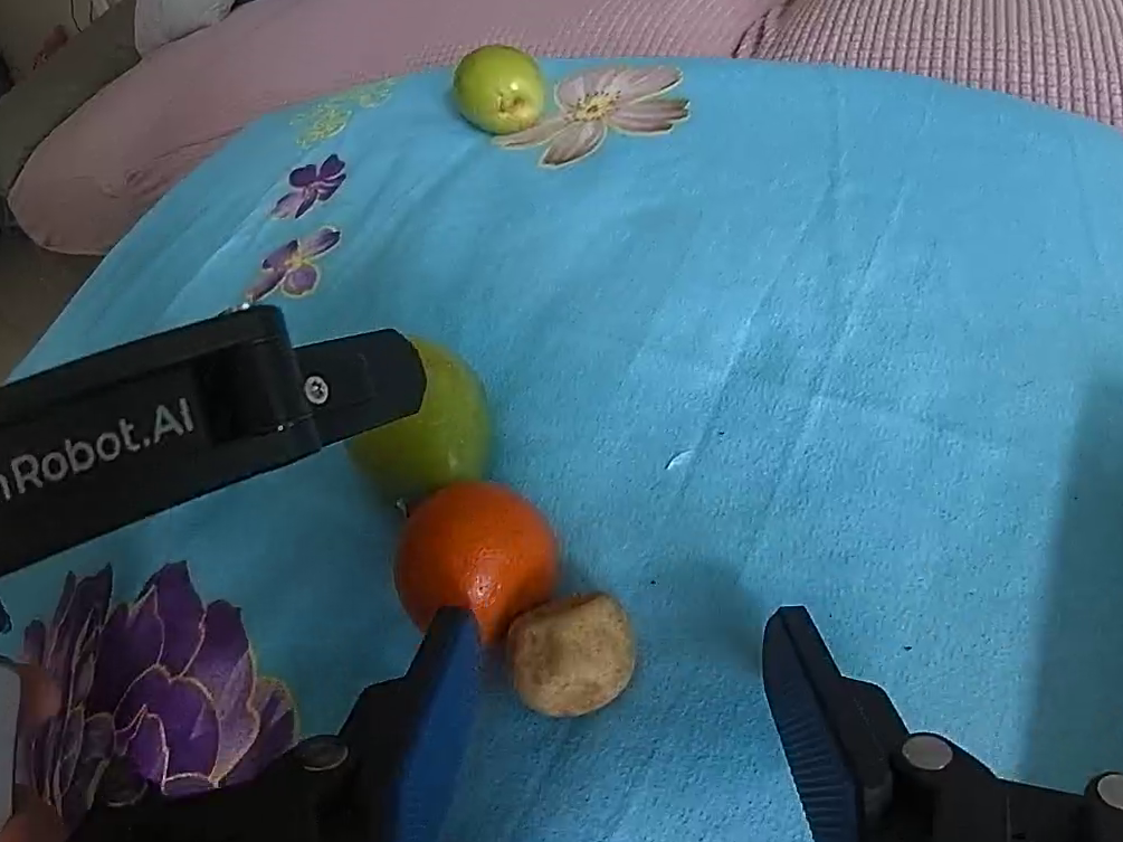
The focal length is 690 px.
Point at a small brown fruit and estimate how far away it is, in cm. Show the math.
Position in the image: (572, 654)
Edges: (512, 672), (634, 642)
Size in the image = sqrt((634 - 512)**2 + (672 - 642)**2) = 126 px
Real size ~ 2.4 cm
Depth = focal length * real size / size in the image = 690 * 2.4 / 126 = 13.1 cm
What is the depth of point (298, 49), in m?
0.514
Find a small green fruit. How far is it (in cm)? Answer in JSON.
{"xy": [436, 447], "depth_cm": 15.4}
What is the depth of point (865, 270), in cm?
17.9
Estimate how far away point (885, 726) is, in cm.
8.1
